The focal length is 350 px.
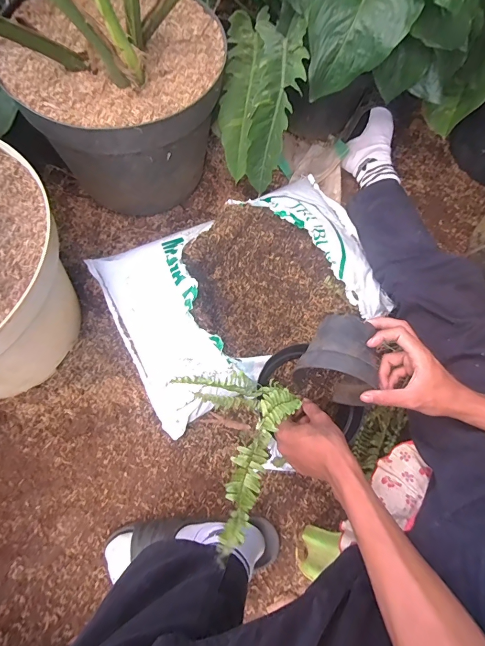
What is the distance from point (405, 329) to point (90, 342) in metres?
0.56

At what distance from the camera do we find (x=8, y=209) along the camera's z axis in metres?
0.47

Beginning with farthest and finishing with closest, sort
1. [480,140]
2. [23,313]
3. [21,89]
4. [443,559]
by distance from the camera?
[480,140]
[21,89]
[23,313]
[443,559]

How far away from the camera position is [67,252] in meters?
0.75

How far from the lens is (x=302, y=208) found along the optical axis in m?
0.69

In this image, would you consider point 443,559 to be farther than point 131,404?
No

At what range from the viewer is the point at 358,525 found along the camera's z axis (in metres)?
0.36

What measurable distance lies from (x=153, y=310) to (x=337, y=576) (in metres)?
0.47

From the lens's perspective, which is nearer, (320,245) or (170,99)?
(170,99)

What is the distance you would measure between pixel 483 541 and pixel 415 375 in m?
0.18

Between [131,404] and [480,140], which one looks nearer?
[131,404]

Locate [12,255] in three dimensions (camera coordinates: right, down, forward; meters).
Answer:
(-0.291, -0.085, 0.443)

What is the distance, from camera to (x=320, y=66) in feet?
1.83

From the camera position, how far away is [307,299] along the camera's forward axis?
71.5 centimetres

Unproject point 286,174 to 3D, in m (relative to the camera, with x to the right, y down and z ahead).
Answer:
(0.108, -0.362, 0.854)

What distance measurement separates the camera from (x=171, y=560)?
0.40m

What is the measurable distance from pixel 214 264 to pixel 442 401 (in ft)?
1.44

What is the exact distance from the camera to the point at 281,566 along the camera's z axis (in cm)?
57.5

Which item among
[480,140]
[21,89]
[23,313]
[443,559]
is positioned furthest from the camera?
[480,140]

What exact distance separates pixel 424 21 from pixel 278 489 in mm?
768

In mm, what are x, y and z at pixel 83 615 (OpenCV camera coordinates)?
(-240, 441, 528)

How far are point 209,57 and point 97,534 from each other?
2.661 feet

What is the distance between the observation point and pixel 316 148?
2.784 ft
